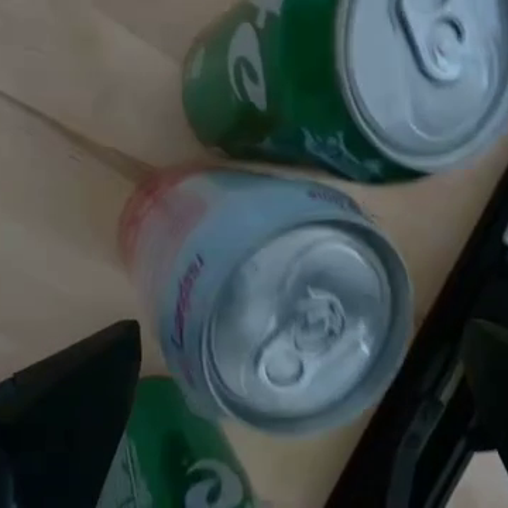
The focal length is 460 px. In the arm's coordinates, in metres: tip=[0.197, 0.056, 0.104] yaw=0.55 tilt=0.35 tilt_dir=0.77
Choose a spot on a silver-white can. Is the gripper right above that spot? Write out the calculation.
Silver-white can: at (278, 318)
Going straight down, the gripper lands at: (296, 335)
Offset right in the image ~ -0.007 m
Offset up in the image ~ 0.008 m
Image right, in the arm's axes = (cos(yaw), sin(yaw)) = (cos(0.55), sin(0.55)) = (0.853, 0.523)
Image up, in the arm's axes = (-sin(yaw), cos(yaw)) = (-0.523, 0.853)
Move = offset right * image right + offset up * image up = -0.007 * (0.853, 0.523) + 0.008 * (-0.523, 0.853) = (-0.010, 0.003) m
Target = tip + move = (0.197, 0.056) + (-0.010, 0.003) = (0.187, 0.059) m
Distance to move = sqrt((-0.010)**2 + 0.003**2) = 0.010 m
Lined up (within 0.02 m)? 0.010 < 0.02, so yes
